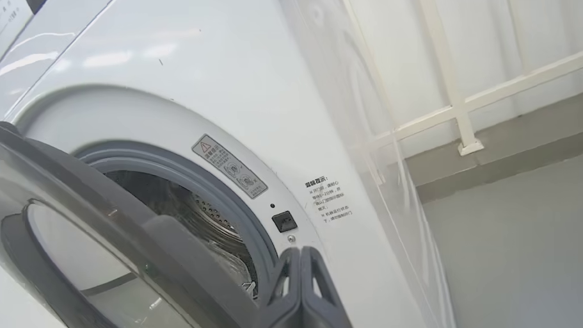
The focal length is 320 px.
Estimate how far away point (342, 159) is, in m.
0.26
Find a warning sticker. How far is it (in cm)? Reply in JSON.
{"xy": [207, 147], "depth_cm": 30.8}
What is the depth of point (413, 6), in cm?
84.9
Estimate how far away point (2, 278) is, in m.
1.31
